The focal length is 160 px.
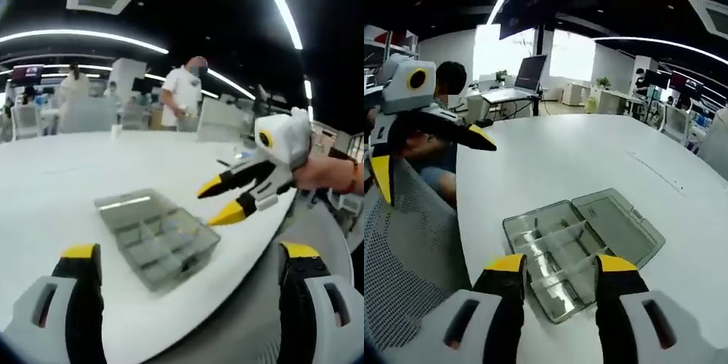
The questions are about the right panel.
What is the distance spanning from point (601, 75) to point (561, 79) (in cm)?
164.2

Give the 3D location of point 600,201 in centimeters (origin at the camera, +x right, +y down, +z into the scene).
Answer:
(10.5, 3.9, 29.5)

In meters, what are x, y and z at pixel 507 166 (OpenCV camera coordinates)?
(-0.104, -0.042, 0.428)

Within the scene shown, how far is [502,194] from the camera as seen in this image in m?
0.34

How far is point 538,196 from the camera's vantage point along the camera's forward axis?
34.3 cm

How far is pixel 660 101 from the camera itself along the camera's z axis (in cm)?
318.5

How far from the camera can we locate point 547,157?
47.5 centimetres

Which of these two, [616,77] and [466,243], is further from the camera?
[616,77]

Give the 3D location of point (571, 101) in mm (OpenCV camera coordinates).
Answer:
(768, -2506, 4536)

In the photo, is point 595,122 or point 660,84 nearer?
point 595,122

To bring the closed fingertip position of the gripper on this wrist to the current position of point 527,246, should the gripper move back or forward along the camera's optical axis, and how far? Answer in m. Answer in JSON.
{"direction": "forward", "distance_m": 0.069}

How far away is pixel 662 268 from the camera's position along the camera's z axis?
0.652 ft

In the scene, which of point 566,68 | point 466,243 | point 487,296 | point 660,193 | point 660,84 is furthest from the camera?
point 566,68

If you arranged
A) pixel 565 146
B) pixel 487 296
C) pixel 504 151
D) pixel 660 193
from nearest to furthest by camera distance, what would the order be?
pixel 487 296
pixel 660 193
pixel 504 151
pixel 565 146

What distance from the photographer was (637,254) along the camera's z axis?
0.21 m

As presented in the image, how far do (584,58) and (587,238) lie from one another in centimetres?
594.4

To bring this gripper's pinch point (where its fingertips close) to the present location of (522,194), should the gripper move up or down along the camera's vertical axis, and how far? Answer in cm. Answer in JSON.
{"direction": "up", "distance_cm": 3.1}

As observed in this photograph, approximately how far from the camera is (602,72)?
181.58 inches

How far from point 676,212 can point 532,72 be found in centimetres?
96.0

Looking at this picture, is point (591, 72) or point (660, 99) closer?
point (660, 99)

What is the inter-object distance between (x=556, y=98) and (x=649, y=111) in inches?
116.67

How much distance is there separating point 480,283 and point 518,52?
5053 millimetres

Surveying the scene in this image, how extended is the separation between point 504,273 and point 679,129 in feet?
7.74

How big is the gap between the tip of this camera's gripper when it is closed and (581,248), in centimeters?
13.4

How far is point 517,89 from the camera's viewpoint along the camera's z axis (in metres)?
0.95

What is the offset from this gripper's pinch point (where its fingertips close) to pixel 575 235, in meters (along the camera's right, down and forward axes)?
(0.029, 0.029, 0.122)

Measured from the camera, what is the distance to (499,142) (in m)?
0.55
